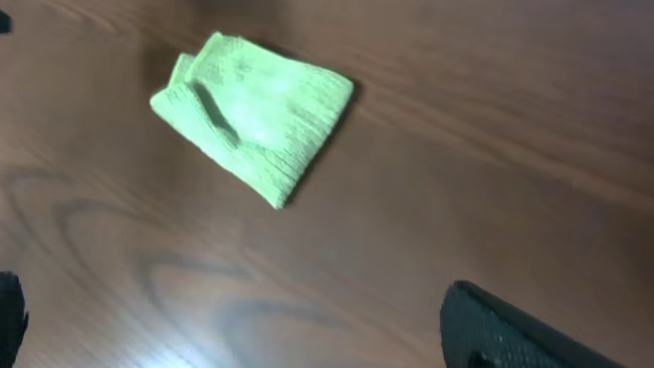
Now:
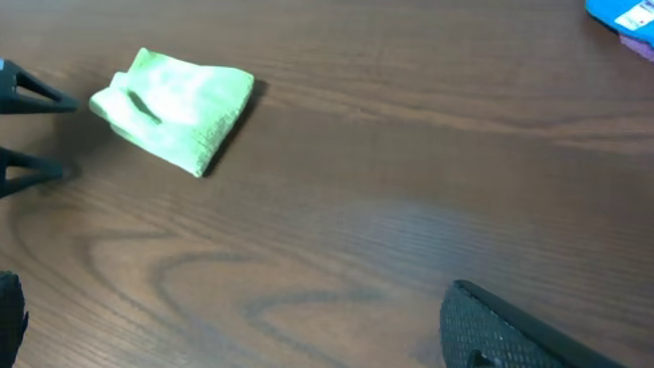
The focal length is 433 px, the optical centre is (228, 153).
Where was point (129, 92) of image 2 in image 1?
[198, 87]
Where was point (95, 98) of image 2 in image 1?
[156, 101]
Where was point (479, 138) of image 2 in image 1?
[630, 218]
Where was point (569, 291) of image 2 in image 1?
out of view
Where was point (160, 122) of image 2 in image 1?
[237, 142]
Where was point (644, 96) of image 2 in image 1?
out of view
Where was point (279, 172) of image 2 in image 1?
[372, 215]
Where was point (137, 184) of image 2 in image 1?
[201, 197]
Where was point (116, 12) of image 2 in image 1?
out of view
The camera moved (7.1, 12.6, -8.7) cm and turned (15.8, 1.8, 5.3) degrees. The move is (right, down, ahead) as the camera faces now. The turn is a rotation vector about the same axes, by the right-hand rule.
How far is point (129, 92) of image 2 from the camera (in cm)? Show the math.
Same point in image 1: (198, 87)
Lens distortion: small
Corrected for the turn = (198, 87) rotated by (-15.8, -1.8, -5.3) degrees = (184, 211)
Disparity in y = 211 − 92 = 119 px
Pixels from centre = 211 − 153 = 58 px
Depth = (focal length × move down − pixels from centre × move ahead) / disparity = (433 × 12.6 − 58 × (-8.7)) / 119 = (5455.8 − (-504.6)) / 119 = 5960.4 / 119 = 50.1 cm
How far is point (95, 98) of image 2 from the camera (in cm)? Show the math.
Same point in image 1: (156, 101)
Lens distortion: small
Corrected for the turn = (156, 101) rotated by (-15.8, -1.8, -5.3) degrees = (142, 229)
Disparity in y = 229 − 98 = 131 px
Pixels from centre = 229 − 153 = 76 px
Depth = (focal length × move down − pixels from centre × move ahead) / disparity = (433 × 12.6 − 76 × (-8.7)) / 131 = (5455.8 − (-661.2)) / 131 = 6117 / 131 = 46.7 cm
